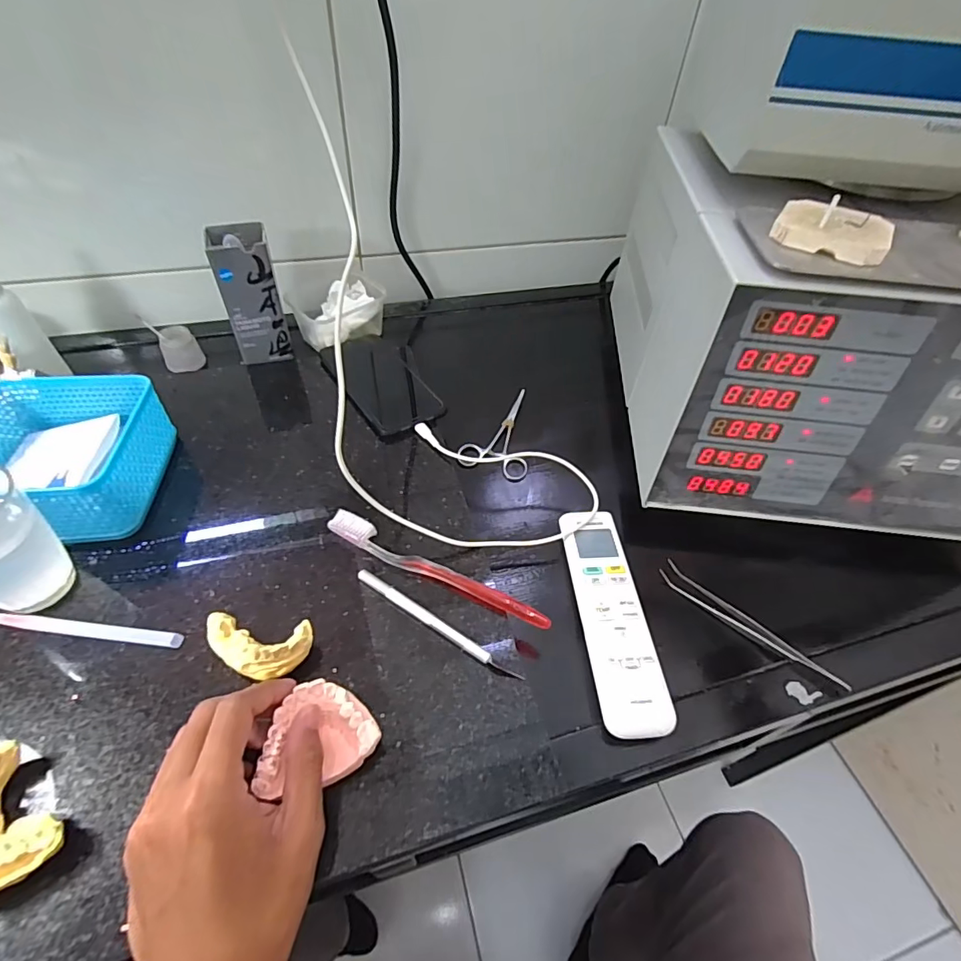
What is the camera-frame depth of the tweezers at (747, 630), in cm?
38.5
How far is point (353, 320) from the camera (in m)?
0.570
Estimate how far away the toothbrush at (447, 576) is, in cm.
38.3
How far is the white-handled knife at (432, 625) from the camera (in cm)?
35.6
